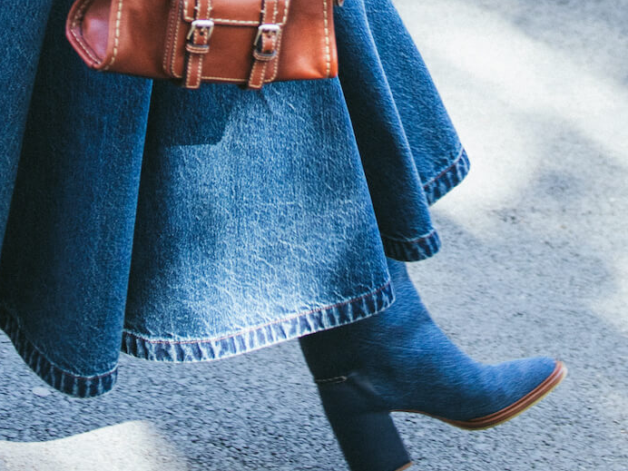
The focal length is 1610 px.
1. From where this photo was taken, how far away is the navy suede ankle boot at (411, 380)?
~1.47 m.
